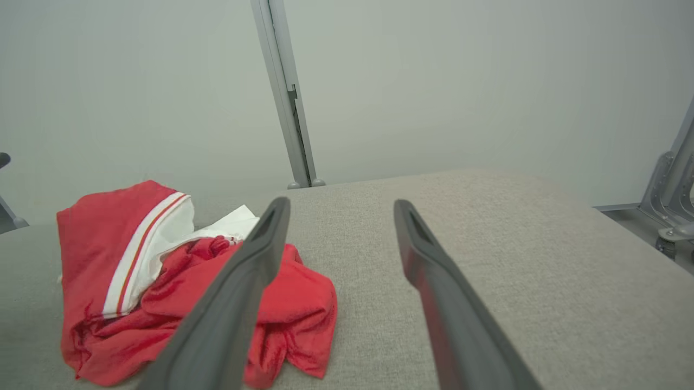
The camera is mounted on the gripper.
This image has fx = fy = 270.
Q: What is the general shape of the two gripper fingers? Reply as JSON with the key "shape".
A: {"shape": "long and narrow with rounded tips"}
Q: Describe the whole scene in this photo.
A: A rumpled red and white piece of fabric lies on the left side of a grey, textured tabletop. Two dark gripper fingers reach in from the bottom of the view. Behind the table is a plain pale wall or panel with a metal post in front of it.
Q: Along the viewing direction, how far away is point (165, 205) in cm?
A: Somewhere near 28.1 cm.
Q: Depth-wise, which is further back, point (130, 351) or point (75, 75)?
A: The farther one is point (75, 75).
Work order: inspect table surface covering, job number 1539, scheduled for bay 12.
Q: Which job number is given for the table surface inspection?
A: Job number 1539
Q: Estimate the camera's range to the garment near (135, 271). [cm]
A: Looks like 22.1 cm.
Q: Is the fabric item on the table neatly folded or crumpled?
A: It is crumpled in a loose heap.
